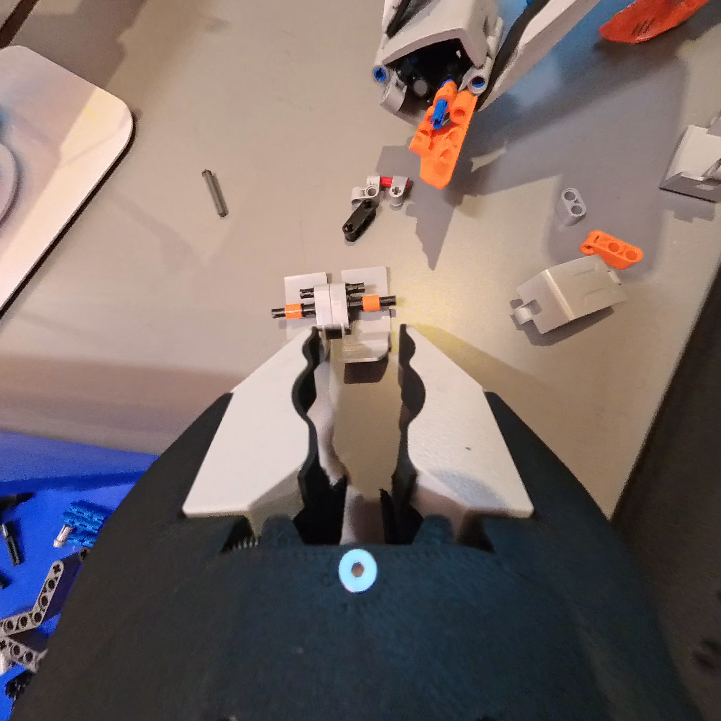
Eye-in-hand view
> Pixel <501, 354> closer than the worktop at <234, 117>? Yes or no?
yes
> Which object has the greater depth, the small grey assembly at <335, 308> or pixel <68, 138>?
pixel <68, 138>
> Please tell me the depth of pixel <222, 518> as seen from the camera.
roughly 2.4 inches
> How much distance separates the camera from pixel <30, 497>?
roughly 6.6 inches
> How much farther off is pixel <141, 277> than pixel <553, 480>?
roughly 4.6 inches
